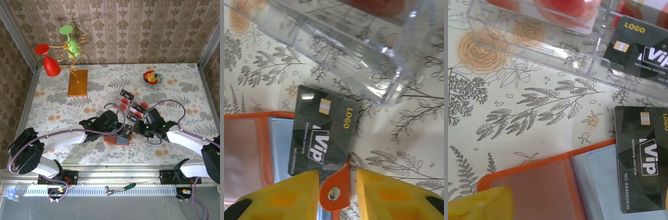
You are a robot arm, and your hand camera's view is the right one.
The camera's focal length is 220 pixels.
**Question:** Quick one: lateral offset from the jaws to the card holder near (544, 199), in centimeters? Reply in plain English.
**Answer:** With respect to the gripper tips, the lateral displacement of the card holder near (544, 199) is 3.3 centimeters left.

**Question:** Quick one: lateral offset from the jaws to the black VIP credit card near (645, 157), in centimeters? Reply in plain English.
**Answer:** With respect to the gripper tips, the lateral displacement of the black VIP credit card near (645, 157) is 4.7 centimeters right.

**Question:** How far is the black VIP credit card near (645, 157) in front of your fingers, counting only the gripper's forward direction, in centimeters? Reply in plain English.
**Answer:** Along where the gripper points, the separation between its tips and the black VIP credit card near (645, 157) is 7.7 centimeters.

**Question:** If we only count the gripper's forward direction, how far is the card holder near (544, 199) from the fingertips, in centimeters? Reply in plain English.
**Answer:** The gripper's remaining advance to be level with the card holder near (544, 199) is 5.2 centimeters.

